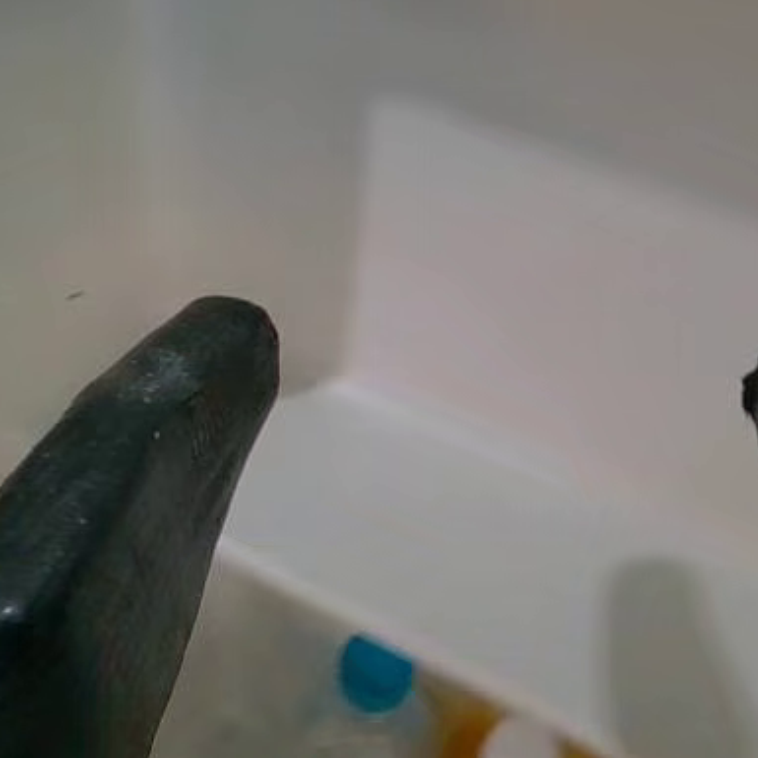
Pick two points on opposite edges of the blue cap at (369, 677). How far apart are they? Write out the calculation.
Real span ~ 3.4 cm
Edges: (337, 661), (409, 697)
Apparent span = sqrt((409 - 337)**2 + (697 - 661)**2) = 80 px
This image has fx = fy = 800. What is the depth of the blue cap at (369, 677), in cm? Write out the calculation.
Distance from the camera = focal length * real span / apparent span = 800 * 3.4 / 80 = 34.0 cm
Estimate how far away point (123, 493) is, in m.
0.07
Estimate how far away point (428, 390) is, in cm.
23.8
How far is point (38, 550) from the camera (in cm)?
5.8
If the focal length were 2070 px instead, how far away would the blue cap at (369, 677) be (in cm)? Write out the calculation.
Distance from the camera = focal length * real span / apparent span = 2070 * 3.4 / 80 = 88.0 cm
